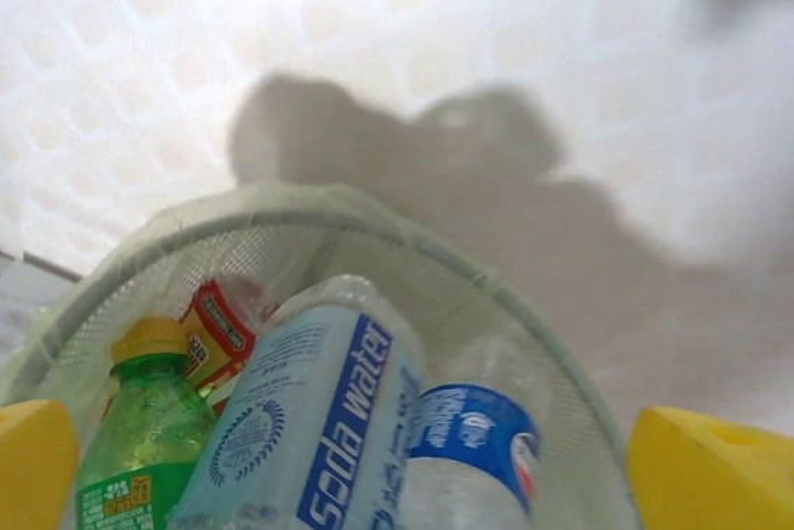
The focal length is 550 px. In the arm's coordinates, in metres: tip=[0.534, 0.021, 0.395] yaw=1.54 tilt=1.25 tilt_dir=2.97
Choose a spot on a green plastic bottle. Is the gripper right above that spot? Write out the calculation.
Green plastic bottle: pixel (152, 439)
Going straight down, the gripper lands at: (256, 524)
Error right in the picture ≈ -0.027 m
Error up in the picture ≈ 0.039 m
Picture right, in the arm's axes = (cos(yaw), sin(yaw)) = (cos(1.54), sin(1.54)) = (0.031, 1.000)
Picture up, in the arm's axes = (-sin(yaw), cos(yaw)) = (-1.000, 0.031)
Move = error right × picture right + error up × picture up = -0.027 × (0.031, 1.000) + 0.039 × (-1.000, 0.031) = (-0.040, -0.026) m
Goal = tip + move = (0.534, 0.021) + (-0.040, -0.026) = (0.494, -0.005) m
Distance to move = √((-0.040)² + (-0.026)²) = 0.048 m
Lined up (within 0.02 m)? 0.048 ≥ 0.02, so no
